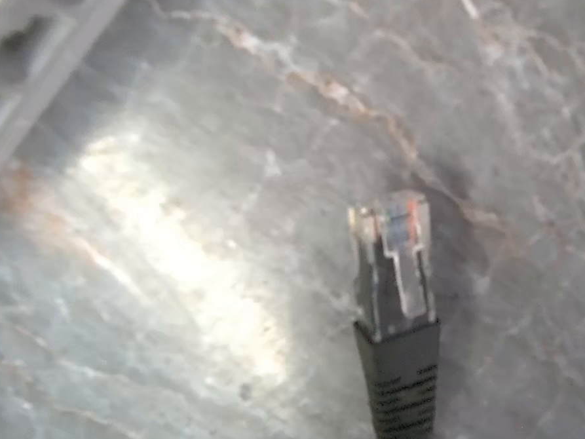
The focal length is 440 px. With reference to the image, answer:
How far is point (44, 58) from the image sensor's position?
0.078 metres

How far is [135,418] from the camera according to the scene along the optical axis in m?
0.105

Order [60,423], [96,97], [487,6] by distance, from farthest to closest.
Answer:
1. [60,423]
2. [96,97]
3. [487,6]

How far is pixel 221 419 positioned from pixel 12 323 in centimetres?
4.5

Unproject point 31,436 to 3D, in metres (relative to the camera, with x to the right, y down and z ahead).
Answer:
(-0.054, 0.044, 0.112)

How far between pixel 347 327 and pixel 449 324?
0.020 metres

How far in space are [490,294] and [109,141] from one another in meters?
0.074

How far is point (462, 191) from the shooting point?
0.244 feet

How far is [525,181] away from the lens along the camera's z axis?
7.1 cm

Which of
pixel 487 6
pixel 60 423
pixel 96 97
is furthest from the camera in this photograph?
pixel 60 423

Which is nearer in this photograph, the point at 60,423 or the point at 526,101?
the point at 526,101

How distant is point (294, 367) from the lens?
0.093m

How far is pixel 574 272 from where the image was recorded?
0.240 feet

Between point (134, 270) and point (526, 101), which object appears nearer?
point (526, 101)

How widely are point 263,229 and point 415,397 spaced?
4.0cm

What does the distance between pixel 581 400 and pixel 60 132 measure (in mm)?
110

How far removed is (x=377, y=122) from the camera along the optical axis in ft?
0.246

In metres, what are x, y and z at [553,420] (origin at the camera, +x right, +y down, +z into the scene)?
(0.055, 0.040, 0.083)

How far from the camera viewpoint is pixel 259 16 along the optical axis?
7.5 cm

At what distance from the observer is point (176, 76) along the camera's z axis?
81 mm

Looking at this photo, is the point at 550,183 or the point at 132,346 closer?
the point at 550,183

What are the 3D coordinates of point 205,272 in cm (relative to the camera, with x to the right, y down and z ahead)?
(-1.5, 0.9, 9.1)
